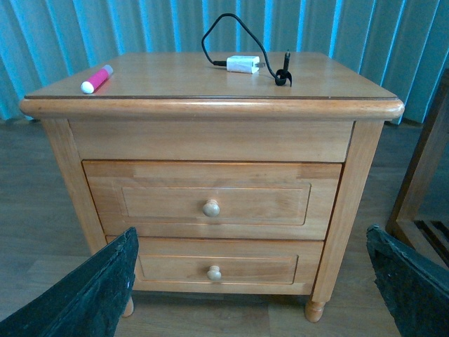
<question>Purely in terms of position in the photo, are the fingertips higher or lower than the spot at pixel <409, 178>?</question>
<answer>The fingertips are lower in the photo.</answer>
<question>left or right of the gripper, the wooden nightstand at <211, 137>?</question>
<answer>Looks like left.</answer>
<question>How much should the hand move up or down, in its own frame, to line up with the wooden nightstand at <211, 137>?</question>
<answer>Move 7.5 centimeters down.</answer>
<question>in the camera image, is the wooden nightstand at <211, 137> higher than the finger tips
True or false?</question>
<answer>True.</answer>
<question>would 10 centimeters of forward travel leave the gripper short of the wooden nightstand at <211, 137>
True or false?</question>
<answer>True.</answer>
